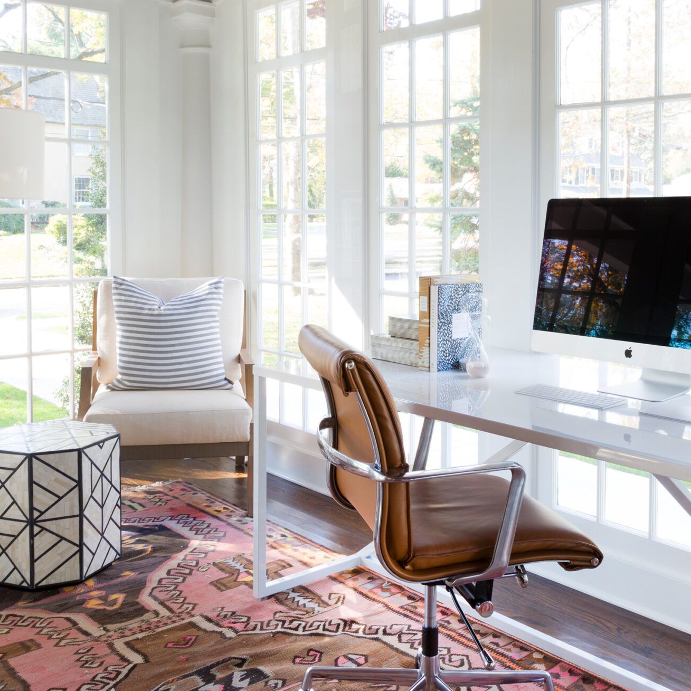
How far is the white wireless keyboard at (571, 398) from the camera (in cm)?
213.9
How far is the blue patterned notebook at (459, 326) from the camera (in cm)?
255.9
